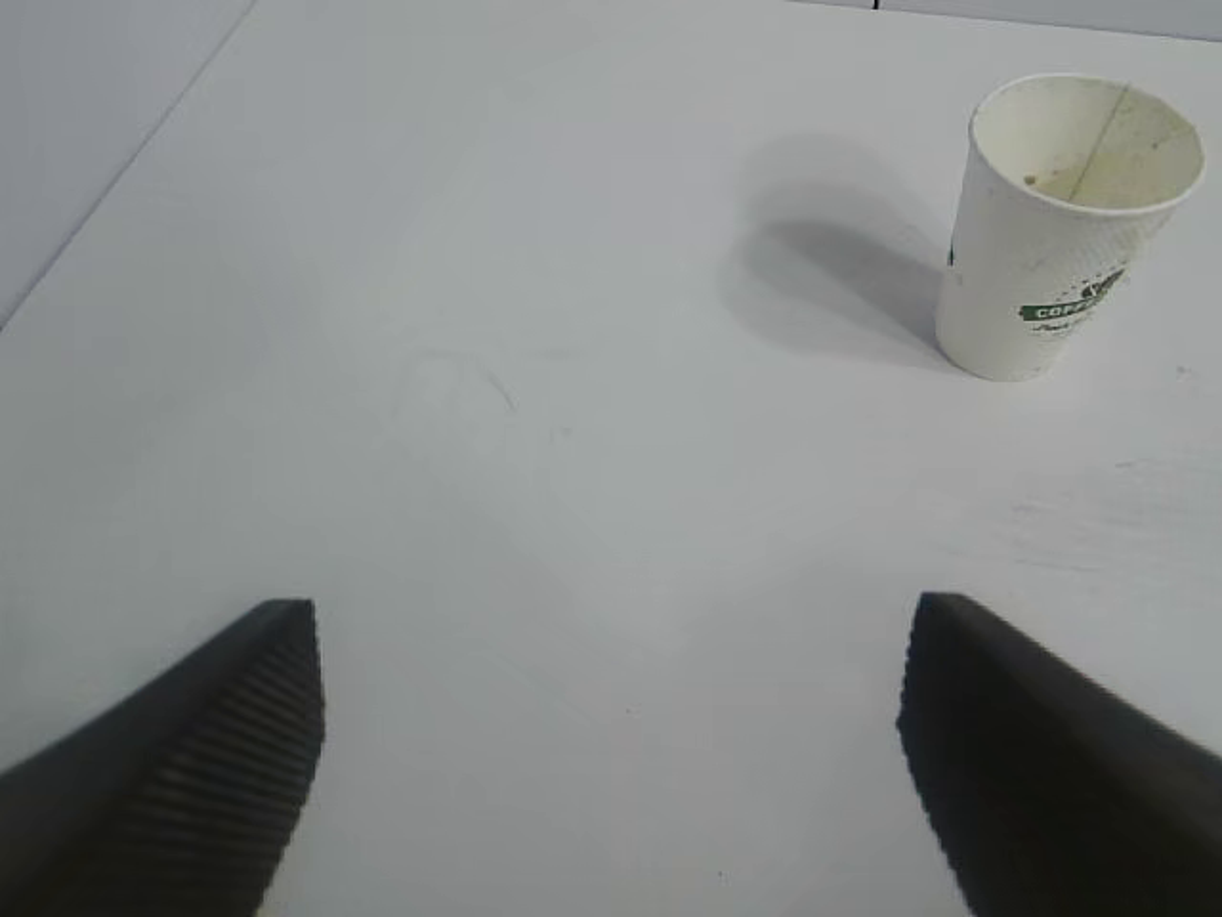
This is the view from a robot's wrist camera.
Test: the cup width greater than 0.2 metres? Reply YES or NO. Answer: NO
